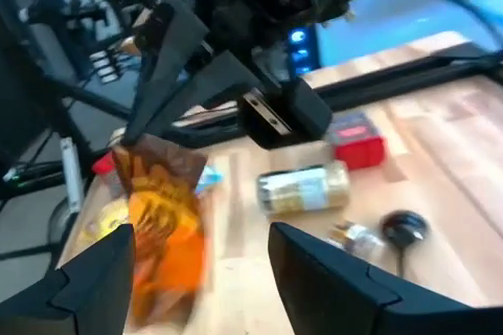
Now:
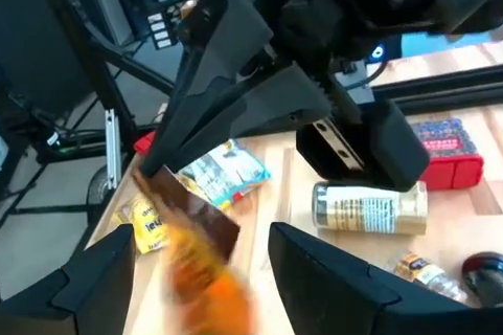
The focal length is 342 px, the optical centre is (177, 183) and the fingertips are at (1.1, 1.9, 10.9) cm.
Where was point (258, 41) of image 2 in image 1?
[199, 37]
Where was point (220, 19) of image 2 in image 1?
[170, 22]
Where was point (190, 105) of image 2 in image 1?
[155, 88]
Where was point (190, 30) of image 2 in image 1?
[146, 38]
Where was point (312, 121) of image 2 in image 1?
[246, 99]
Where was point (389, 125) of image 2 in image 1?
[301, 90]
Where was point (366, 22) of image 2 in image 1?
[270, 18]
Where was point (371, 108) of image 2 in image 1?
[288, 85]
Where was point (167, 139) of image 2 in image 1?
[140, 117]
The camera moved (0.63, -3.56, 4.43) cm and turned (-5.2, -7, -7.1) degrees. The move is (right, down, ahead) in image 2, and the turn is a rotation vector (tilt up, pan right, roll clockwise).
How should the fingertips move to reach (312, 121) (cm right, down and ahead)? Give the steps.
Match in image 1: (246, 99)
Lens distortion: small
Without the rotation = (246, 99) rotated by (5.2, 7, 7.1) degrees = (306, 74)
Parallax in y = 74 - 121 = -47 px
Pixels from centre = 74 - 183 = -109 px
Depth = (focal length × move down - pixels from centre × move ahead) / parallax = (342 × (-3.56) - (-109) × 4.43) / (-47) = (-1217.52 - (-482.87)) / (-47) = -734.65 / (-47) = 15.6 cm
Right of the camera = (x - centre x) × depth / focal length = (312 - 177) × 15.6 / 342 = 6.2 cm
Down from the camera = (y - centre y) × depth / focal length = (121 - 183) × 15.6 / 342 = -2.8 cm
Offset = (right, down, depth) - fingertips = (6.2, -2.8, 15.6) - (1.1, 1.9, 10.9) = (5.1, -4.7, 4.7) cm
Between the fingers? no
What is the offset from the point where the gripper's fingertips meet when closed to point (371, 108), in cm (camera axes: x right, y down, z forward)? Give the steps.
Match in image 1: (288, 85)
Lens distortion: small
Without the rotation = (288, 85) rotated by (5.2, 7, 7.1) degrees = (355, 63)
Parallax in y = 63 - 108 = -45 px
Pixels from centre = 63 - 183 = -120 px
Depth = (focal length × move down - pixels from centre × move ahead) / parallax = (342 × (-3.56) - (-120) × 4.43) / (-45) = (-1217.52 - (-531.6)) / (-45) = -685.92 / (-45) = 15.2 cm
Right of the camera = (x - centre x) × depth / focal length = (371 - 177) × 15.2 / 342 = 8.6 cm
Down from the camera = (y - centre y) × depth / focal length = (108 - 183) × 15.2 / 342 = -3.3 cm
Offset = (right, down, depth) - fingertips = (8.6, -3.3, 15.2) - (1.1, 1.9, 10.9) = (7.5, -5.2, 4.3) cm
Between the fingers? no
